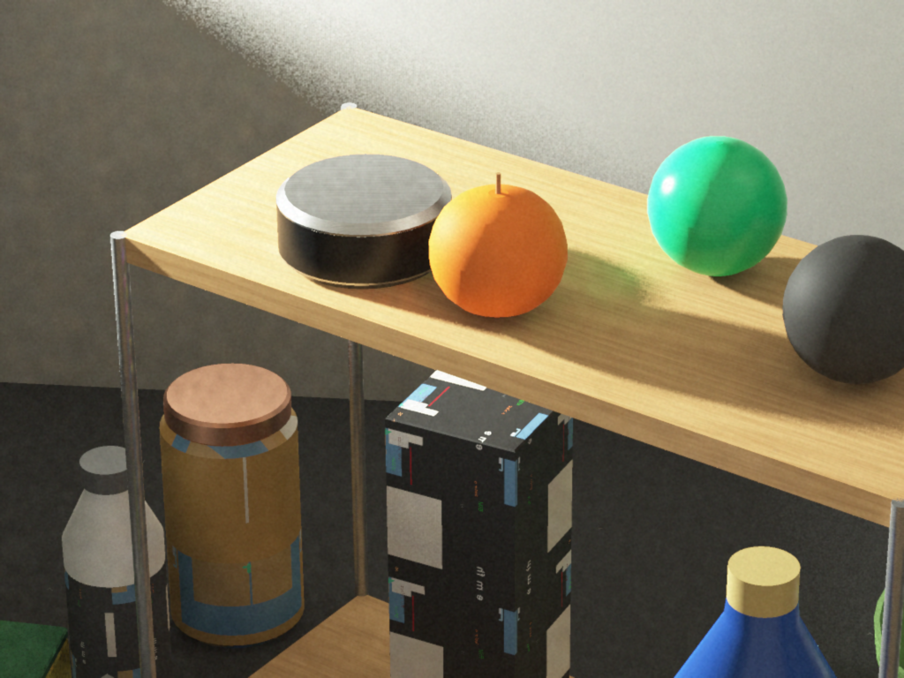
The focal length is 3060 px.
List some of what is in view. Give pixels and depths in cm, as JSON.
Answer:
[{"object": "ball", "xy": [848, 309], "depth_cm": 133.9}]

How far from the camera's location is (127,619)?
167.3 cm

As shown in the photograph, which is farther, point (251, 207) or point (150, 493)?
point (150, 493)

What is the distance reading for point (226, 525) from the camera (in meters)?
1.73

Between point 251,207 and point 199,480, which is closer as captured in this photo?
point 251,207

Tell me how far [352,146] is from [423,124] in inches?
12.80

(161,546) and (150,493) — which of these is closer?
(161,546)

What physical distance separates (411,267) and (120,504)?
27.9 cm

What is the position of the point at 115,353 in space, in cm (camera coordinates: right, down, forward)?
(-22.3, 1.0, 203.1)

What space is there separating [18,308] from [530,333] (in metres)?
0.68

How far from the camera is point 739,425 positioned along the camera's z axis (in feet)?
4.42

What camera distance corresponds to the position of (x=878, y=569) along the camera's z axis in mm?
1842

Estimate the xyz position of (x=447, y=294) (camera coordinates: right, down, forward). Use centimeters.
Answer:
(-0.2, -2.1, 142.7)

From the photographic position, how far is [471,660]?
160.9 cm

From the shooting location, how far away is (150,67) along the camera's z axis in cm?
192.8

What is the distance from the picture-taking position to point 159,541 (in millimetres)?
1671

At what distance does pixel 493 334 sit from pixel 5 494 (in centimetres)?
59.3

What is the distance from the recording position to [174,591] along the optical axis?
1.77 metres
